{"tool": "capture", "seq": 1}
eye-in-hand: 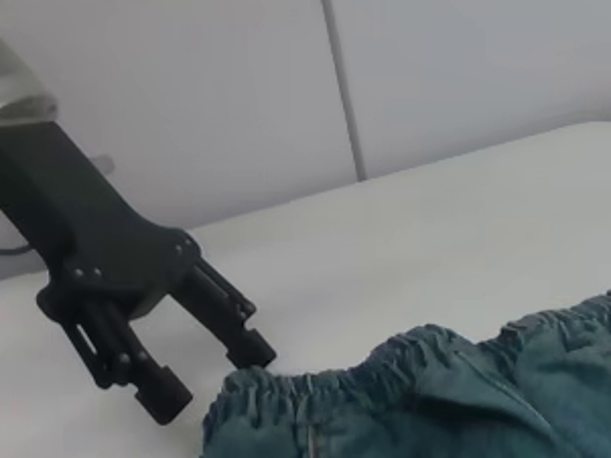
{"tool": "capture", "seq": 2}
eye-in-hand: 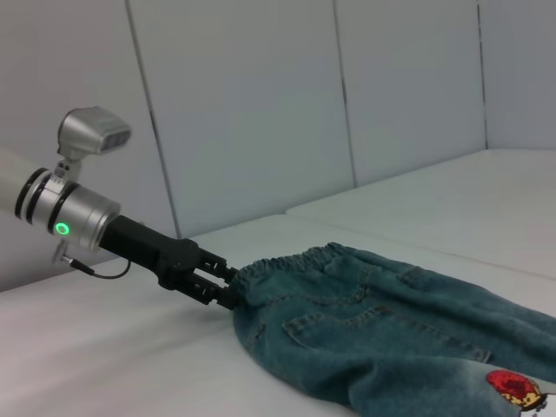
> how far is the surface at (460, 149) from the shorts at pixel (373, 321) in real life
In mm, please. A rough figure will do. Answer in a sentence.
The distance of the shorts at pixel (373, 321) from the surface at (460, 149) is about 773 mm.
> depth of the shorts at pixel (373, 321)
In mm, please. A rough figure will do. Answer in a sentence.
The distance from the camera to the shorts at pixel (373, 321) comes out to 473 mm.
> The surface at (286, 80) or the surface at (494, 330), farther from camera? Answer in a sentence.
Of the surface at (286, 80) and the surface at (494, 330), the camera is farther from the surface at (286, 80).
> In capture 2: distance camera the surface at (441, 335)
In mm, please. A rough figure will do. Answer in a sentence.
The surface at (441, 335) appears at a camera distance of 431 mm.
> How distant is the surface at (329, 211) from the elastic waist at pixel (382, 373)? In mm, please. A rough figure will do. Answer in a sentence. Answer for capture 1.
Measured in 3D, the distance from the elastic waist at pixel (382, 373) to the surface at (329, 211) is 320 mm.
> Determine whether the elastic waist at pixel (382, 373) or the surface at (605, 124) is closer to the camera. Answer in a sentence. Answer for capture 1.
Between the elastic waist at pixel (382, 373) and the surface at (605, 124), the one closer to the camera is the elastic waist at pixel (382, 373).
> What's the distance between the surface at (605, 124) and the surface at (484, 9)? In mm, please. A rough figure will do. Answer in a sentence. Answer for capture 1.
The actual distance between the surface at (605, 124) and the surface at (484, 9) is close to 130 mm.
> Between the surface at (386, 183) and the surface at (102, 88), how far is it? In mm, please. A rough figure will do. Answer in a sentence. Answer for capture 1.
The straight-line distance between the surface at (102, 88) and the surface at (386, 183) is 206 mm.
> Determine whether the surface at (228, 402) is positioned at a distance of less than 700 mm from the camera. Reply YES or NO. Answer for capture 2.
YES
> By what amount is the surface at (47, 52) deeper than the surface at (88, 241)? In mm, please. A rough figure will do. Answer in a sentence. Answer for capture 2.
Depth-wise, the surface at (47, 52) exceeds the surface at (88, 241) by 250 mm.
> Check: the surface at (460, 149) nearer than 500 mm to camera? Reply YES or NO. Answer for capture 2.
NO
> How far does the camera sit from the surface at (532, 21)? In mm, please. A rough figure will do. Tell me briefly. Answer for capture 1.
The surface at (532, 21) sits 901 mm from the camera.
